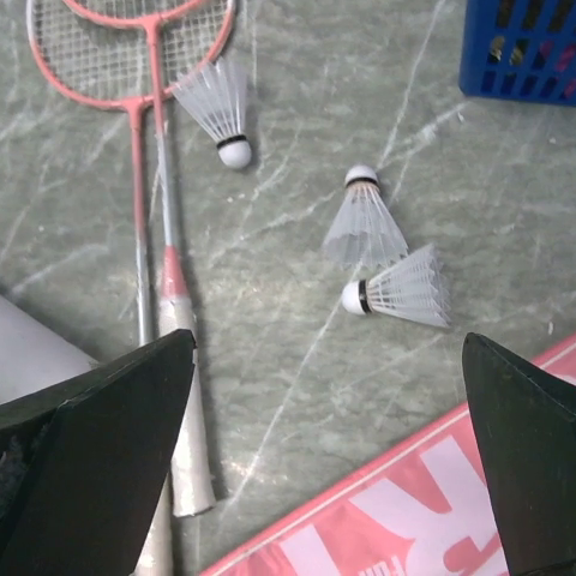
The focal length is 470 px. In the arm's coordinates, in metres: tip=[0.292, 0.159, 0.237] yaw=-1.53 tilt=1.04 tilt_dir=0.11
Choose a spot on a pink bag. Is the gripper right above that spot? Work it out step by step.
Pink bag: at (412, 515)
Where the gripper would land: (371, 355)
Gap right in the picture: about 0.030 m
Gap up in the picture: about -0.109 m
Picture right, in the arm's axes = (cos(yaw), sin(yaw)) = (cos(-1.53), sin(-1.53)) = (0.041, -0.999)
Picture up, in the arm's axes = (-sin(yaw), cos(yaw)) = (0.999, 0.041)
Move = gap right * picture right + gap up * picture up = 0.030 * (0.041, -0.999) + (-0.109) * (0.999, 0.041) = (-0.108, -0.034) m
Goal = tip + move = (0.292, 0.159) + (-0.108, -0.034) = (0.184, 0.125) m
Length of the move = sqrt((-0.108)^2 + (-0.034)^2) = 0.113 m
Lined up (within 0.02 m)? 0.113 >= 0.02, so no
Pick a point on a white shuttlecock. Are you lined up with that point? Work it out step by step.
White shuttlecock: at (364, 234)
Where the gripper would land: (371, 355)
Gap right in the picture: about -0.002 m
Gap up in the picture: about 0.087 m
Picture right, in the arm's axes = (cos(yaw), sin(yaw)) = (cos(-1.53), sin(-1.53)) = (0.041, -0.999)
Picture up, in the arm's axes = (-sin(yaw), cos(yaw)) = (0.999, 0.041)
Move = gap right * picture right + gap up * picture up = -0.002 * (0.041, -0.999) + 0.087 * (0.999, 0.041) = (0.087, 0.006) m
Goal = tip + move = (0.292, 0.159) + (0.087, 0.006) = (0.379, 0.165) m
Length of the move = sqrt(0.087^2 + 0.006^2) = 0.087 m
Lined up (within 0.02 m)? 0.087 >= 0.02, so no
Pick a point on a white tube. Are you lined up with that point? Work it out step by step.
White tube: at (6, 357)
Where the gripper would land: (371, 355)
Gap right in the picture: about -0.257 m
Gap up in the picture: about -0.004 m
Picture right, in the arm's axes = (cos(yaw), sin(yaw)) = (cos(-1.53), sin(-1.53)) = (0.041, -0.999)
Picture up, in the arm's axes = (-sin(yaw), cos(yaw)) = (0.999, 0.041)
Move = gap right * picture right + gap up * picture up = -0.257 * (0.041, -0.999) + (-0.004) * (0.999, 0.041) = (-0.015, 0.257) m
Goal = tip + move = (0.292, 0.159) + (-0.015, 0.257) = (0.277, 0.416) m
Length of the move = sqrt((-0.015)^2 + 0.257^2) = 0.257 m
Lined up (within 0.02 m)? 0.257 >= 0.02, so no
